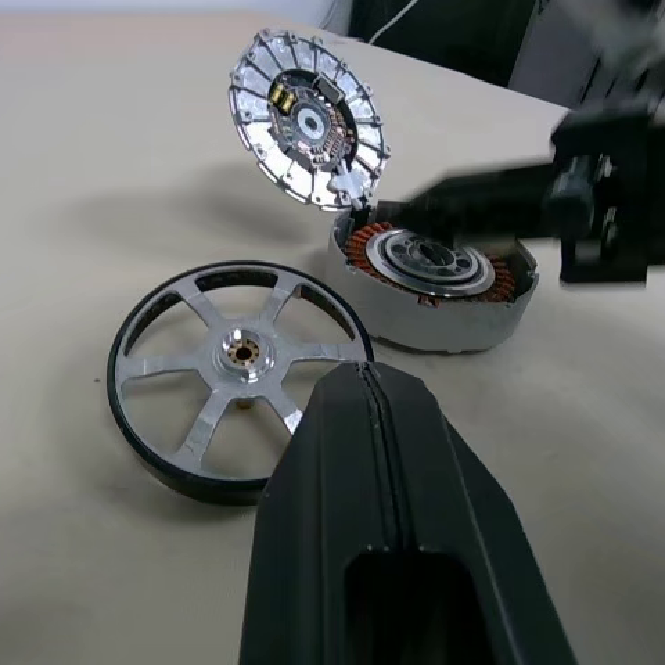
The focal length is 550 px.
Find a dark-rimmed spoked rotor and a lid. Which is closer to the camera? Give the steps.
Dark-rimmed spoked rotor: pixel (241, 359), depth ≈ 18.0 cm
Lid: pixel (309, 123), depth ≈ 25.8 cm
Comparison: 18.0 < 25.8
Closer to the camera: dark-rimmed spoked rotor
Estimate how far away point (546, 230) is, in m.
0.18
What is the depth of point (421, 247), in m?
0.24
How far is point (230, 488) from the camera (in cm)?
15.3
